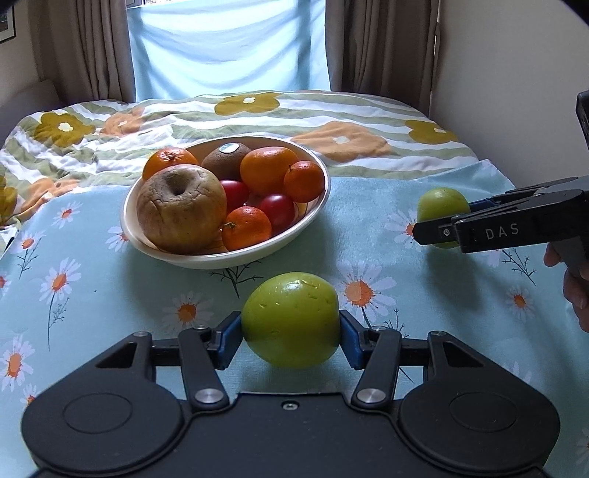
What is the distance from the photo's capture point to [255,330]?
0.126 meters

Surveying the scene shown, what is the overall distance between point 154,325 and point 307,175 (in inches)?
6.60

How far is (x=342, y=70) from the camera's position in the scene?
3.834 ft

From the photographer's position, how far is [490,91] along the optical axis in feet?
2.250

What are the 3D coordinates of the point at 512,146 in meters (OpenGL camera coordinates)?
(0.763, 0.372, -0.654)

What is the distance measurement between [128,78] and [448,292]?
5.758ft

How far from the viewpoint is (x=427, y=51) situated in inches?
36.99

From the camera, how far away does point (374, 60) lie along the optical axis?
108.0 centimetres

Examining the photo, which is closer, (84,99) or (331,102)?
(331,102)

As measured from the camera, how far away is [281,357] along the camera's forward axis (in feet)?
0.411

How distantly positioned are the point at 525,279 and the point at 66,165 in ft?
4.170

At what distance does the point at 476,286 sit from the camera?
0.201m

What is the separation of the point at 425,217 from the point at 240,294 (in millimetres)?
162

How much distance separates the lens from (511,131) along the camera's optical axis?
2.109 ft

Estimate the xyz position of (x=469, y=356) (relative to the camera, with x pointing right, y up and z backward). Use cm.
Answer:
(6.4, -3.6, -7.8)

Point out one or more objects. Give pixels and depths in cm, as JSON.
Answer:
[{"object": "green apple", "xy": [291, 323], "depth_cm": 12.1}, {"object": "cream bowl", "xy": [313, 216], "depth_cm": 20.4}, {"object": "light blue daisy cloth", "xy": [92, 294], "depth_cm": 19.9}, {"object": "wrinkled brownish apple", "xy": [179, 206], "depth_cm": 17.8}]

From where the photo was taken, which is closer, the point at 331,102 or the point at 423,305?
the point at 423,305

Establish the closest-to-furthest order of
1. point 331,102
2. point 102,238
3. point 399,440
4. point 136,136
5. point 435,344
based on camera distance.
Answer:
point 399,440, point 435,344, point 102,238, point 136,136, point 331,102
